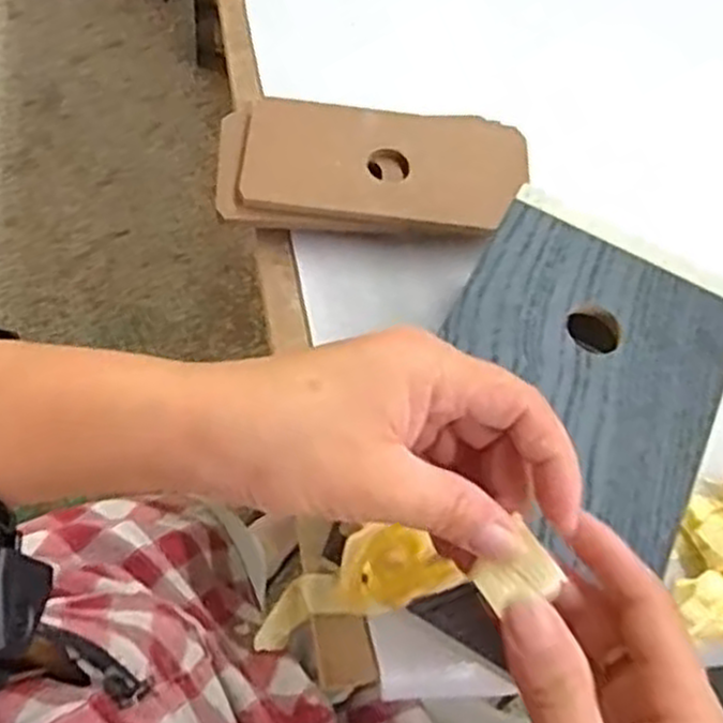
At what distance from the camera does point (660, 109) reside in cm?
70.5

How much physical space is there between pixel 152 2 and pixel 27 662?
1510mm

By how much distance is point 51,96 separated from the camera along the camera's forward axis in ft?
4.78

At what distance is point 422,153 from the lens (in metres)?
0.56

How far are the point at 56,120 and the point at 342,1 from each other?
957mm

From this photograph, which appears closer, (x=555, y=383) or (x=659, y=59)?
(x=555, y=383)

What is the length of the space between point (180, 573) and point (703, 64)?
0.60 meters

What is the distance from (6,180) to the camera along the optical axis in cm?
138.1

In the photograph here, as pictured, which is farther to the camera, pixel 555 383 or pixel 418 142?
pixel 418 142

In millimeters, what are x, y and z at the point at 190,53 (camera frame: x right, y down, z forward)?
(-339, -612, 1548)

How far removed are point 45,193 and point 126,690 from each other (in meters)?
1.18

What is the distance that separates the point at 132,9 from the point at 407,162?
1.27m

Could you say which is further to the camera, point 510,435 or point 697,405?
point 697,405

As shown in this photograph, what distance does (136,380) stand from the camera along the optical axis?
0.25 m

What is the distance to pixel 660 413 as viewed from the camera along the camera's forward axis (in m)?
0.41

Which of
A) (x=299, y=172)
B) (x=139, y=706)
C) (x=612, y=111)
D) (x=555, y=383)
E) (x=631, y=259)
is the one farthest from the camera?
(x=612, y=111)

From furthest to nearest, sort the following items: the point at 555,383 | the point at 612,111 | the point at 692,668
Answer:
1. the point at 612,111
2. the point at 555,383
3. the point at 692,668

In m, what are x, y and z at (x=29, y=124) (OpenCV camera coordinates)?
(-0.618, -0.440, 1.444)

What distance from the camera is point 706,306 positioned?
44.1cm

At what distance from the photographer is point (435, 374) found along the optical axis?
0.858 ft

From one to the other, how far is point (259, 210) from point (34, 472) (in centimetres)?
30.7

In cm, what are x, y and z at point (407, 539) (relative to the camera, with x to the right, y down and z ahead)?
(1.7, 6.6, 32.7)

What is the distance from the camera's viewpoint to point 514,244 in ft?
1.45
